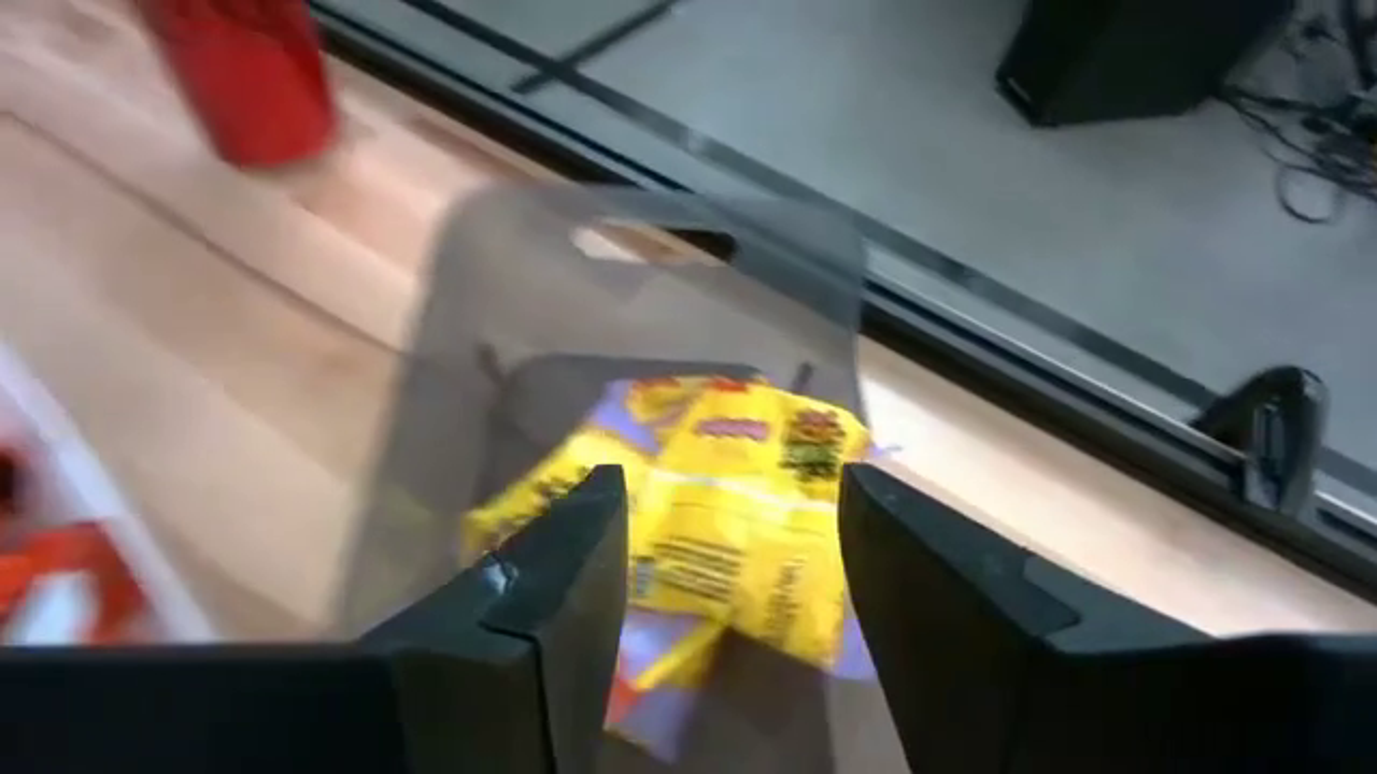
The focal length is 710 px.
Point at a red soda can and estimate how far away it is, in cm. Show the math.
Position in the image: (237, 44)
Endpoints: (178, 89), (320, 54)
Size in pixels = √((320 - 178)² + (89 - 54)²) = 146 px
Actual size ≈ 6.1 cm
Depth = focal length · actual size / size in pixels = 710 · 6.1 / 146 = 29.7 cm
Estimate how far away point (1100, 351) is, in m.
1.54
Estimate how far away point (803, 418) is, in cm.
21.4
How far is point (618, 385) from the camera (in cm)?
27.8
